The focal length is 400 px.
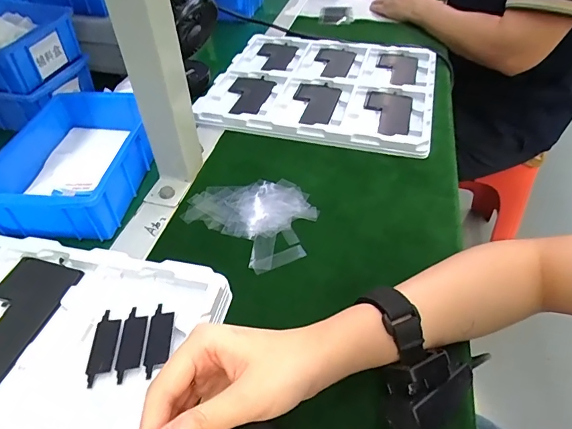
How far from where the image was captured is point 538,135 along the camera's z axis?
83.4cm

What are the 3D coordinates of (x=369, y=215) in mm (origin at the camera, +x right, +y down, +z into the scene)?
(87, 1, 423)

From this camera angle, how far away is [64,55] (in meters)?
0.556

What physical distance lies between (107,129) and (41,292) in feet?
0.847

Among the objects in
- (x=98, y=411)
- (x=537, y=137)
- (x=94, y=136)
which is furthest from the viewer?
(x=537, y=137)

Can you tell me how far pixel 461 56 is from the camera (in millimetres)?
672

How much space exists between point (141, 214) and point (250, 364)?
26.5cm

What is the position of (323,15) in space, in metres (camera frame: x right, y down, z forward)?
(0.079, -0.419, 0.848)

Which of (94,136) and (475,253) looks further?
(94,136)

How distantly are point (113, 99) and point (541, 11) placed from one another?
1.907ft

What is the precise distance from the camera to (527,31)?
1.875 feet

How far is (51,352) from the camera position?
29.8cm

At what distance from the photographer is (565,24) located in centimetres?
57.9

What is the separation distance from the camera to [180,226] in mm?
422

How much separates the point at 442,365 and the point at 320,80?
454 mm

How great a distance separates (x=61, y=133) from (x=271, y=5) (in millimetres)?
645

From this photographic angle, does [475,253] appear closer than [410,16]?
Yes

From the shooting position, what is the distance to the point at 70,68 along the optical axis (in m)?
0.558

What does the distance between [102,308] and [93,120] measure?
0.969 ft

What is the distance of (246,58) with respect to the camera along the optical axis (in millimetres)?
675

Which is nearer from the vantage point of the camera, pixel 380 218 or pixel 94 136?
pixel 380 218

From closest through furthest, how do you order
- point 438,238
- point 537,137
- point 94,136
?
point 438,238
point 94,136
point 537,137

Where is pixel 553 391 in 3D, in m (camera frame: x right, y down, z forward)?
(0.628, 0.417, 0.948)
